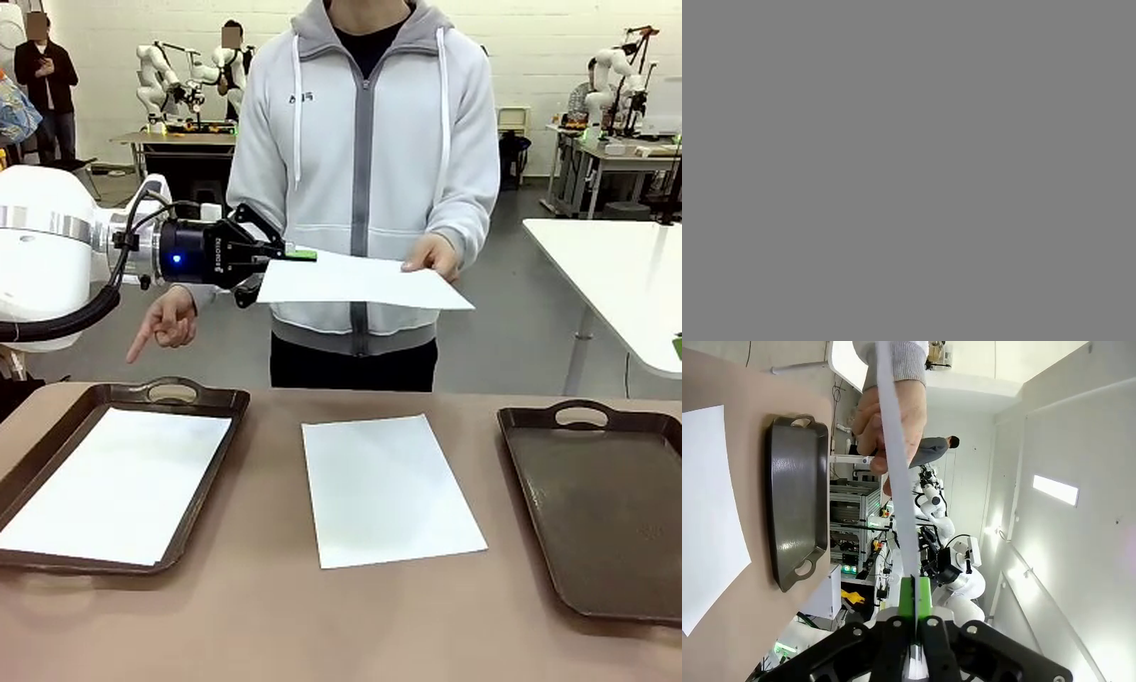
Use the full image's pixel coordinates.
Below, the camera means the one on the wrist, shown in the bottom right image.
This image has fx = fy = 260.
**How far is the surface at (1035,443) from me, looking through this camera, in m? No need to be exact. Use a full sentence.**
The surface at (1035,443) lies at roughly 3.20 meters from the camera.

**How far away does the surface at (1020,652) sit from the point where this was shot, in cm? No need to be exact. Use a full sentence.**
The camera is separated from the surface at (1020,652) by 8 centimeters.

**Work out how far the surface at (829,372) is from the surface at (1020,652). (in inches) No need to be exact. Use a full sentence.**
A string stretched from the surface at (829,372) to the surface at (1020,652) would measure 132 inches.

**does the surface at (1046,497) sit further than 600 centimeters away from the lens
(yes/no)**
No

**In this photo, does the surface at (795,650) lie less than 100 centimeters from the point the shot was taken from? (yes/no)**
Yes

